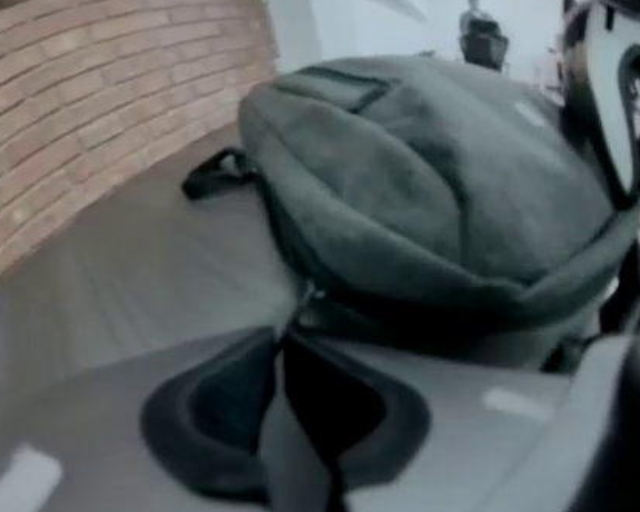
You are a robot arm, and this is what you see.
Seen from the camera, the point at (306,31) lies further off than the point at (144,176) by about 194 mm.
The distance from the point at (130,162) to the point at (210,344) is 558 mm.
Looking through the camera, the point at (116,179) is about 412 mm away.
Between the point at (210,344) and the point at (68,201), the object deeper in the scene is the point at (68,201).
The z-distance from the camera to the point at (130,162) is 429 mm.
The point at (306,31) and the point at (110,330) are 1045 mm apart.
